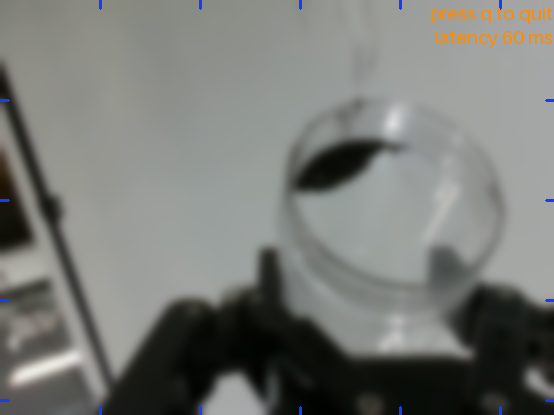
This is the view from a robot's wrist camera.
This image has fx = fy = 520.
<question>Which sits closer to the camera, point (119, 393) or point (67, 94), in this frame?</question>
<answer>point (119, 393)</answer>
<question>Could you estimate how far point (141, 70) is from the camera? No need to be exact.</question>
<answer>about 38 inches</answer>
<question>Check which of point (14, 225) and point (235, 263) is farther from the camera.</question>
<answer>point (14, 225)</answer>
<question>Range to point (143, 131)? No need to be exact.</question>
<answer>about 39 inches</answer>
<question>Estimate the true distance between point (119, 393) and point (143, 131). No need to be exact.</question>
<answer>about 37 inches</answer>
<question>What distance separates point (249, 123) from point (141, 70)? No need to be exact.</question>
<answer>about 9 inches</answer>
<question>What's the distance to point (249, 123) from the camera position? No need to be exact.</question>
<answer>about 40 inches</answer>
